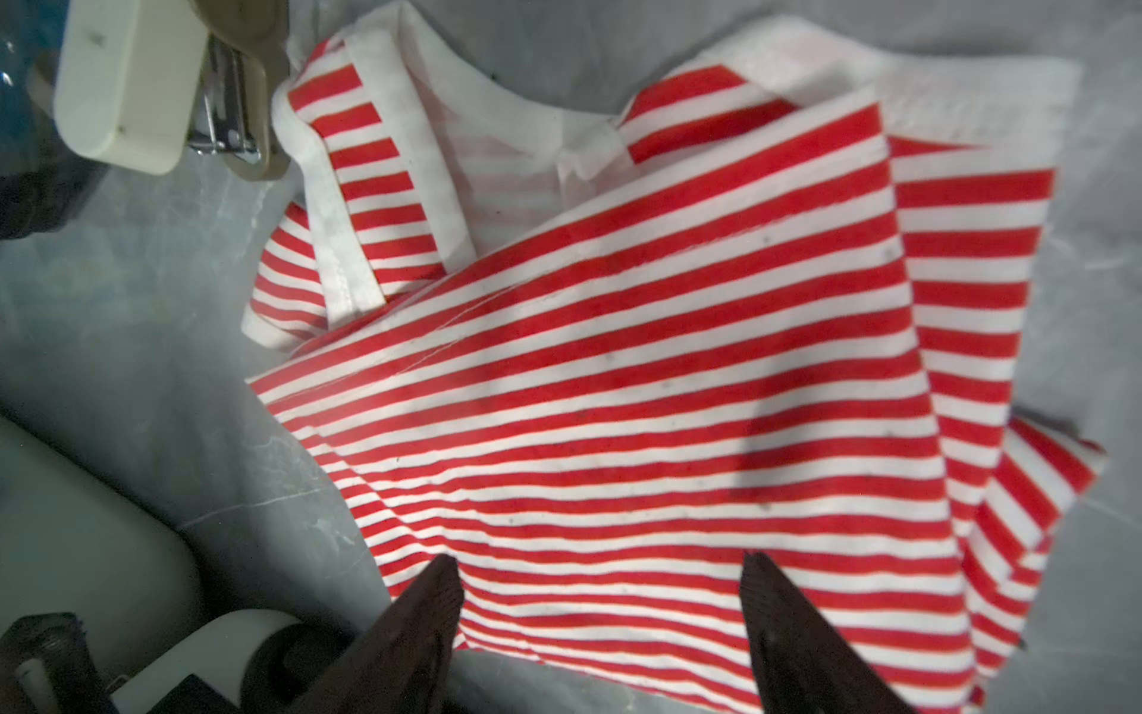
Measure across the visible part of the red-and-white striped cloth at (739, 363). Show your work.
Actual size ~ 20.5 cm
Edges: (302, 347), (1012, 374)
Size in pixels = sqrt((1012 - 302)**2 + (374 - 347)**2) = 711 px
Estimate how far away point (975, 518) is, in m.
0.095
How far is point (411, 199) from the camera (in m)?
0.120
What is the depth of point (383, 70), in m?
0.106
